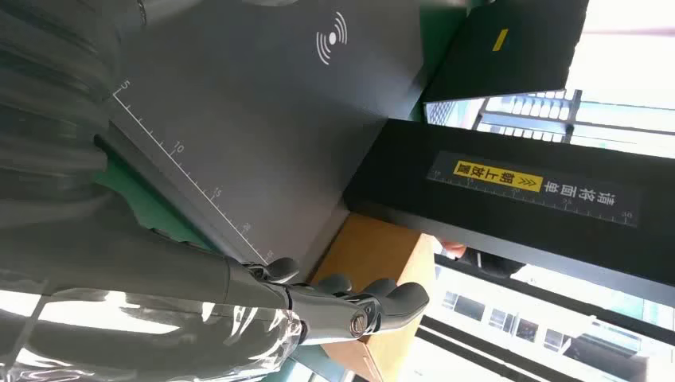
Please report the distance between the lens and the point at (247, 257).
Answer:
31.8cm
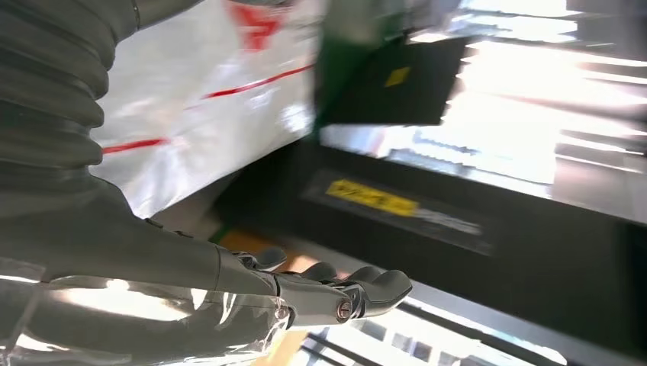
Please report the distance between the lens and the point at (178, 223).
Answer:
33.3cm
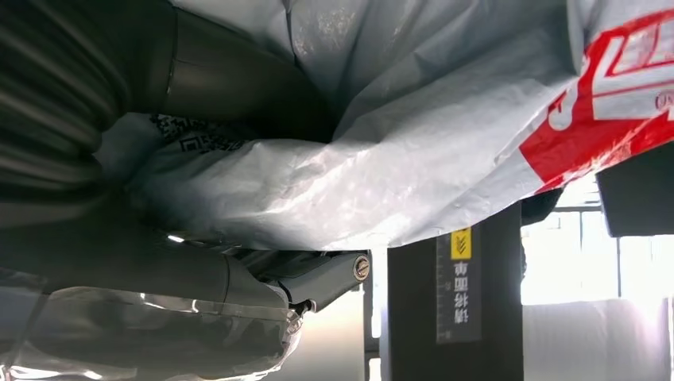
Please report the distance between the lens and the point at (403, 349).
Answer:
33.7cm
